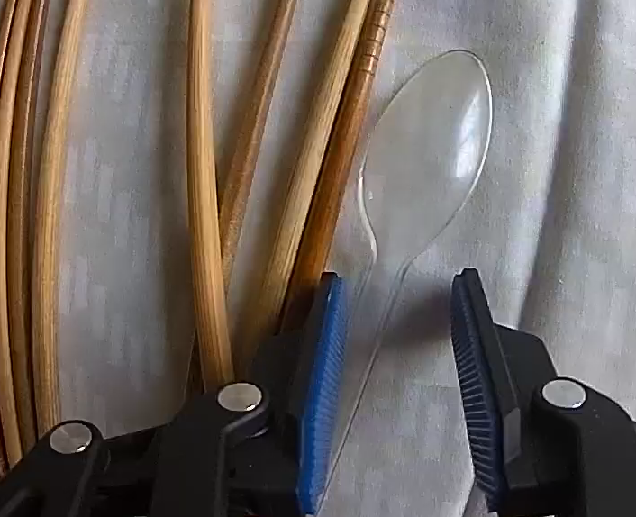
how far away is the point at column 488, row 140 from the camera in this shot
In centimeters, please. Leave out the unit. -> 12.3
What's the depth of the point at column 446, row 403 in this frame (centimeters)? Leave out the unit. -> 13.1
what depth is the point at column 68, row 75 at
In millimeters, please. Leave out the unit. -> 148
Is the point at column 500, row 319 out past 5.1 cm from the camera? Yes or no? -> yes
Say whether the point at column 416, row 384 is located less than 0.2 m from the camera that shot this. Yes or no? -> yes
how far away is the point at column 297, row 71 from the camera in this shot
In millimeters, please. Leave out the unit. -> 132
